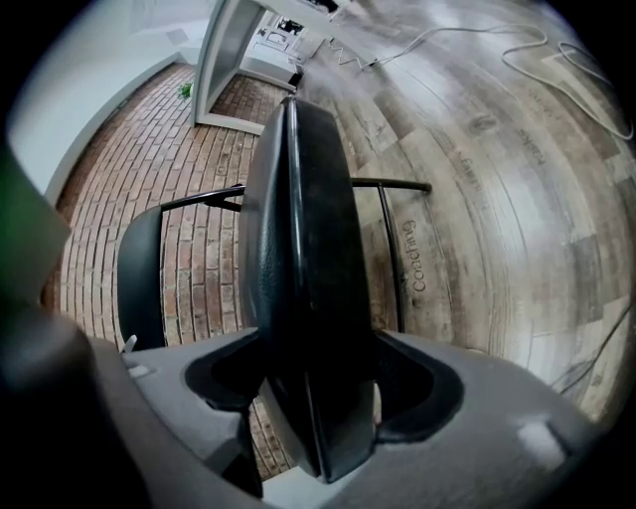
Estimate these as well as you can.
(1) I'd like the distance from the camera to the frame tube at (389, 185).
[A] 327 millimeters
[B] 211 millimeters
Solution: [A] 327 millimeters
(2) I need to know which of the seat at (297, 259) and the point at (183, 215) is farther from the camera.
[A] the point at (183, 215)
[B] the seat at (297, 259)
Solution: [A] the point at (183, 215)
(3) Let me know the depth of the point at (340, 128).
[A] 291 millimeters
[B] 640 millimeters
Solution: [B] 640 millimeters
(4) Given the point at (196, 300) and the point at (398, 143), return the one farther from the camera.
[A] the point at (398, 143)
[B] the point at (196, 300)
Solution: [B] the point at (196, 300)
(5) Is the distance from the camera to the point at (194, 279) smaller than the distance from the camera to the point at (413, 232)?
[A] Yes
[B] No
Solution: [B] No
(6) For this image, determine the depth of the point at (414, 145).
[A] 231 millimeters
[B] 573 millimeters
[C] 364 millimeters
Solution: [C] 364 millimeters
(7) Between the point at (340, 128) and the seat at (297, 259), what's the distance?
[A] 1630 millimeters
[B] 870 millimeters
[C] 464 millimeters
[D] 3054 millimeters
Solution: [B] 870 millimeters
